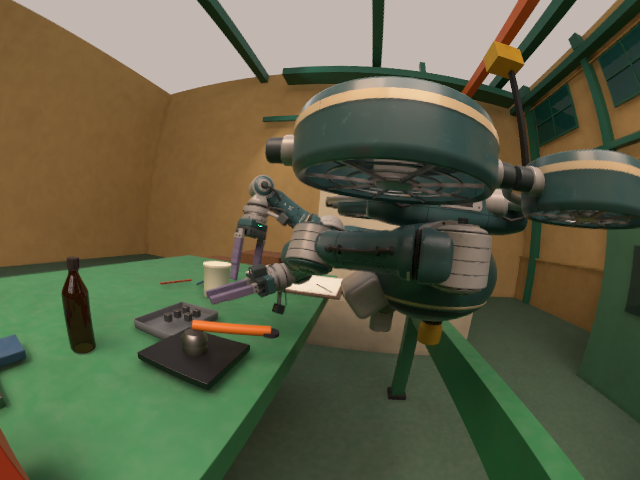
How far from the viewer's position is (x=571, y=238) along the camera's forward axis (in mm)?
2976

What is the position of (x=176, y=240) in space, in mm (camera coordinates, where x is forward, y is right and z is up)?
(6200, -3983, -14)

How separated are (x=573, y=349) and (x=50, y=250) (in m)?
9.245

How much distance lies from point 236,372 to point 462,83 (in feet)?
20.097

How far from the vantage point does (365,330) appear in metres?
2.294

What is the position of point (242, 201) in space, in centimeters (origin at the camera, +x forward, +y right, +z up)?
(581.8, -186.9, 92.8)

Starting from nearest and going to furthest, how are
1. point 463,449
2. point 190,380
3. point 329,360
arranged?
1. point 190,380
2. point 463,449
3. point 329,360

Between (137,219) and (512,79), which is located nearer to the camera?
(512,79)

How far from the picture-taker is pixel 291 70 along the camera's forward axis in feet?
15.523

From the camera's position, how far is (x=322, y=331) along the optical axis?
93.11 inches

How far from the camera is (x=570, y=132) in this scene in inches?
108.79

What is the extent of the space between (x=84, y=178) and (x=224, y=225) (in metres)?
3.924

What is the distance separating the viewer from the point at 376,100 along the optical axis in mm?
165

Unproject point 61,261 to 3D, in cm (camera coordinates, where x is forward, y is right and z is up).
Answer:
(349.1, -582.3, -48.4)

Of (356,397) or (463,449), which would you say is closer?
(463,449)

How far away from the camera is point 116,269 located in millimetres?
1023

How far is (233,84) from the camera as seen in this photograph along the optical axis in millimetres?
5836

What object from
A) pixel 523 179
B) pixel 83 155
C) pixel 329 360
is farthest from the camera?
pixel 83 155

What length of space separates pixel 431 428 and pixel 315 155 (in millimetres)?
1702

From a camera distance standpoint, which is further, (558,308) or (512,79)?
(558,308)

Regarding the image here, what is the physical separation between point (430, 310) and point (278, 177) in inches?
220.65

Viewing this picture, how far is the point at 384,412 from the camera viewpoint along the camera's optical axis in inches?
53.04

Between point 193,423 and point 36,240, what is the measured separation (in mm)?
6293
